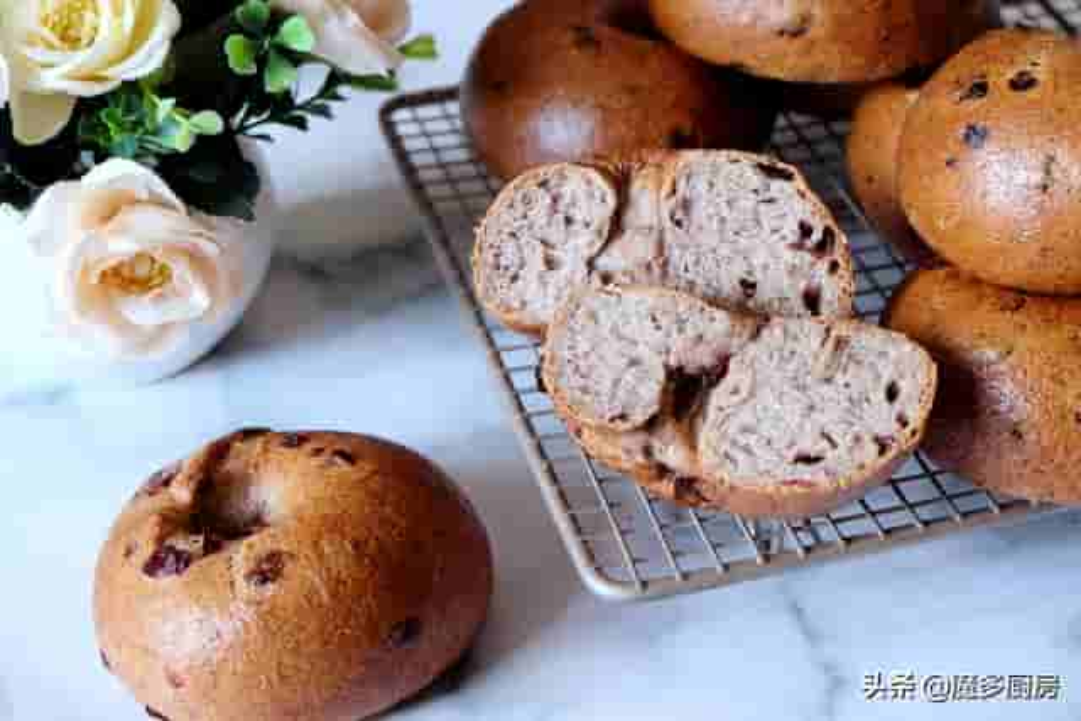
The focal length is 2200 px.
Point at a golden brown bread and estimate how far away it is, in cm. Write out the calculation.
Pixel: (735, 399)
Opposite edges: (546, 368), (921, 429)
Size in the image = √((921 - 546)² + (429 - 368)²) = 380 px
Actual size ≈ 10.5 cm
Depth = focal length × actual size / size in the image = 2200 × 10.5 / 380 = 60.8 cm
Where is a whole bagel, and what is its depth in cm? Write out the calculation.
Pixel: (884, 166)
Opposite edges: (874, 88), (902, 255)
Size in the image = √((902 - 874)² + (255 - 88)²) = 169 px
Actual size ≈ 5.3 cm
Depth = focal length × actual size / size in the image = 2200 × 5.3 / 169 = 69.0 cm
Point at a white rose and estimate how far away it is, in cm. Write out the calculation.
Pixel: (132, 260)
Opposite edges: (31, 210), (228, 308)
Size in the image = √((228 - 31)² + (308 - 210)²) = 220 px
Actual size ≈ 6.4 cm
Depth = focal length × actual size / size in the image = 2200 × 6.4 / 220 = 64.0 cm
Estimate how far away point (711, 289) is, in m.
0.646
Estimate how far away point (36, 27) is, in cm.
60.1
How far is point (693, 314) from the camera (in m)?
0.617
